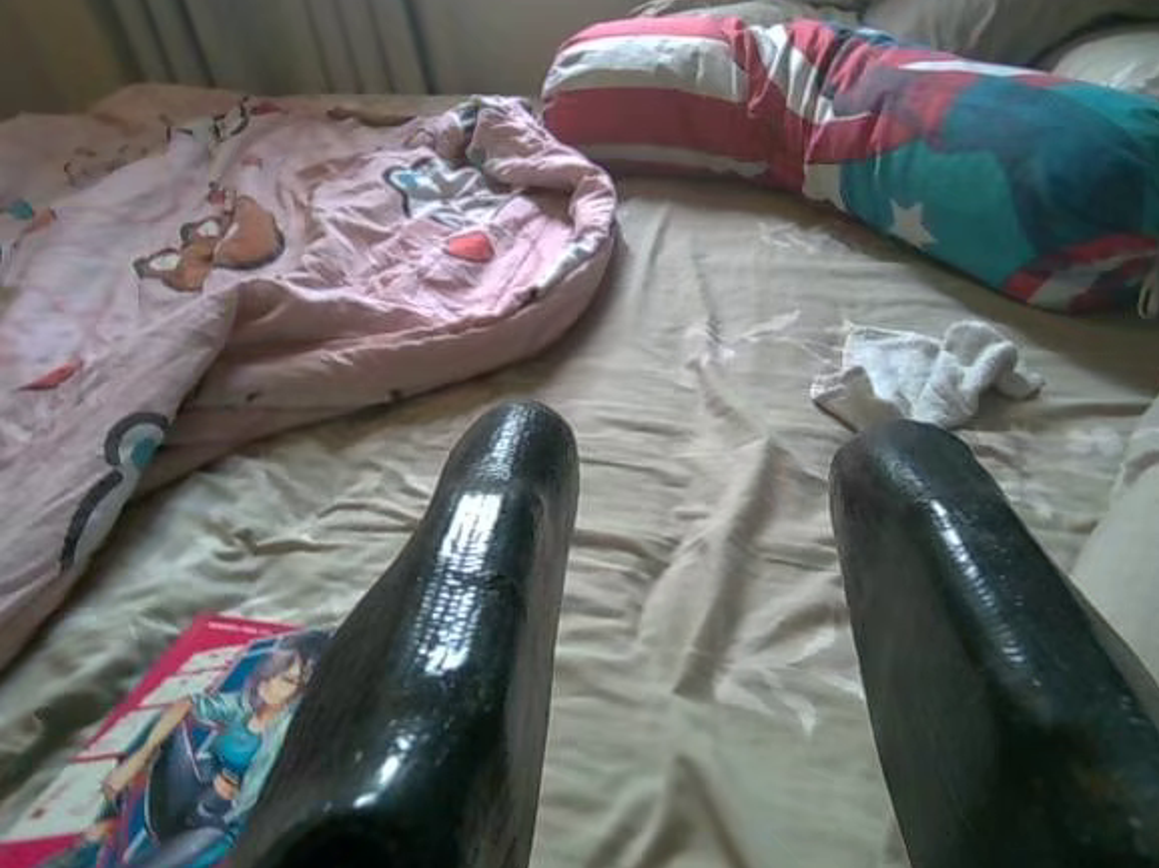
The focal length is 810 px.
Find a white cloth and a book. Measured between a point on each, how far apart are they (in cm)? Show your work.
White cloth: at (915, 375), depth ~ 72.1 cm
Book: at (145, 810), depth ~ 43.7 cm
Difference across the image ~ 57.1 cm
Depth difference = 72.1 - 43.7 = 28.4 cm
Straight-line distance = sqrt(difference across the image**2 + depth difference**2) = sqrt(57.1**2 + 28.4**2) = 63.8 cm
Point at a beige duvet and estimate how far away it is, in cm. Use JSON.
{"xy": [714, 764], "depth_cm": 45.2}
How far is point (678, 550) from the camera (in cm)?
59.5
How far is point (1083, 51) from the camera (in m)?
0.97
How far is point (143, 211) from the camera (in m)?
1.05
